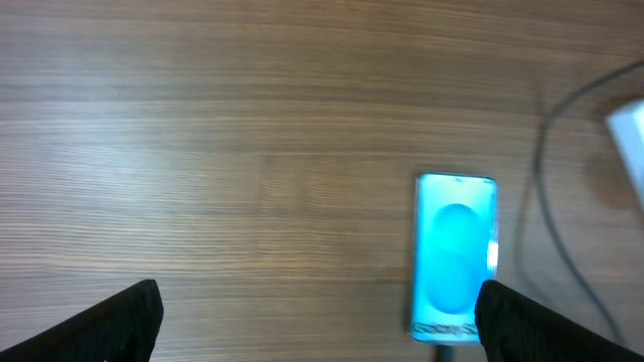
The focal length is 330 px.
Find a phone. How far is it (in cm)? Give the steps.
Position in the image: (457, 242)
Opposite edges: (414, 257), (496, 261)
Size in pixels = √((496 − 414)² + (261 − 257)²) = 82 px
Real size ≈ 7.5 cm
Depth = focal length × real size / size in pixels = 330 × 7.5 / 82 = 30.2 cm
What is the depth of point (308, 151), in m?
0.280
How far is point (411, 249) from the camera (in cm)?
28.6
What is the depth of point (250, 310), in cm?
26.8
